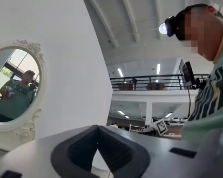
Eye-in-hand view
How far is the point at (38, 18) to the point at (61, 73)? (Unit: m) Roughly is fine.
Around 0.59 m, point to point.

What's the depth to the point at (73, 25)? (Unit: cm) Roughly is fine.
The depth is 80 cm.

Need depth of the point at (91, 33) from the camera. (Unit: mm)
It's about 1194 mm away.

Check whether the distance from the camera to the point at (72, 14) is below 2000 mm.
yes

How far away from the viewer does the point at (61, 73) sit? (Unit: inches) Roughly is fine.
Its depth is about 28 in.

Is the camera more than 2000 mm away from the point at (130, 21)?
yes

